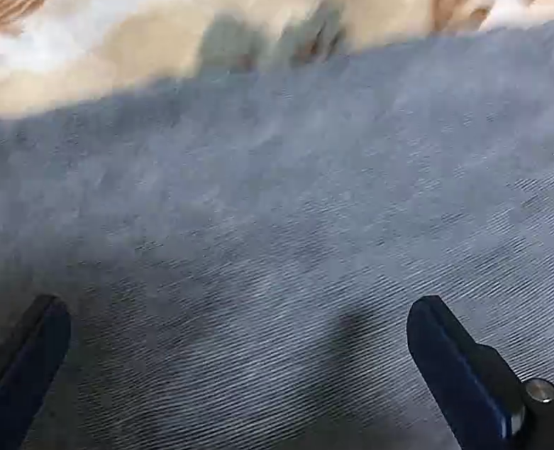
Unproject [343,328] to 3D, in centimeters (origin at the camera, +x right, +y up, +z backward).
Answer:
(2.5, -3.9, -15.7)

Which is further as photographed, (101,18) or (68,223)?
(101,18)

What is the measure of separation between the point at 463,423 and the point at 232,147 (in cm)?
14.4

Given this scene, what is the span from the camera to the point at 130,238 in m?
0.16

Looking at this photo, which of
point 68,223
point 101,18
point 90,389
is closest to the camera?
point 90,389

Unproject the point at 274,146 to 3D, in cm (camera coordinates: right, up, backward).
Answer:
(-0.1, 3.4, -19.0)

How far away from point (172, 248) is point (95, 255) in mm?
31

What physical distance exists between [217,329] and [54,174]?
0.10 m

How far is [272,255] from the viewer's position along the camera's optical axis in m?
0.17

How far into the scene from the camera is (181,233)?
0.17 m

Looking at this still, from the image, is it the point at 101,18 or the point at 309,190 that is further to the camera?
the point at 101,18

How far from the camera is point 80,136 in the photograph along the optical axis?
182 mm

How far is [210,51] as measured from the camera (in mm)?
211

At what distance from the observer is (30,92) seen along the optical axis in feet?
0.63

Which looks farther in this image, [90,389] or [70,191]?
[70,191]

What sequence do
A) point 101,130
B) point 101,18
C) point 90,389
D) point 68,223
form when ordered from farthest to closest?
point 101,18, point 101,130, point 68,223, point 90,389

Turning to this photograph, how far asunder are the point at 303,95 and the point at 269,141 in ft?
0.11

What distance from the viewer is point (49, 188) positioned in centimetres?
16.9

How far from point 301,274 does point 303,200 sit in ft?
0.11

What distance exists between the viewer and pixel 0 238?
0.16 metres

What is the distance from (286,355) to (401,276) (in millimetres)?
55

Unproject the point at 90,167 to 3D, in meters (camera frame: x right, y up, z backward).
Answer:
(-0.081, 0.024, -0.176)

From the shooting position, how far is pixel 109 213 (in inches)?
6.58
